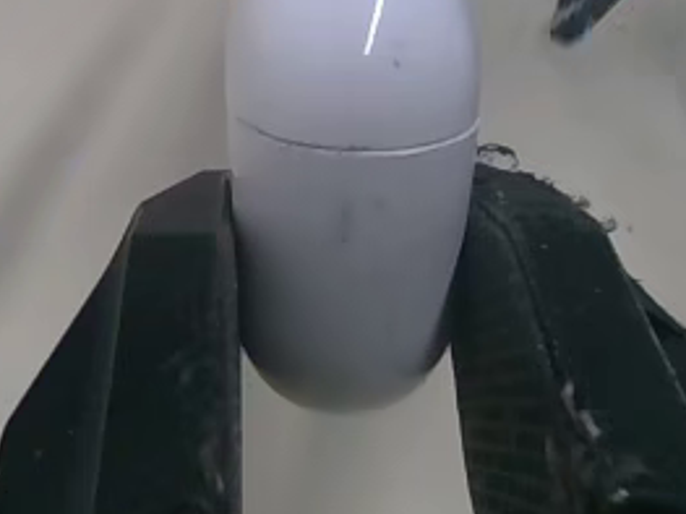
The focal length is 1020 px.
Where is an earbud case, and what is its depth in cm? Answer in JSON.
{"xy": [348, 196], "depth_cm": 7.5}
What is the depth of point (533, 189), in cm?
8.3
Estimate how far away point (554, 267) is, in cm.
7.2
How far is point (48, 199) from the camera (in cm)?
22.8
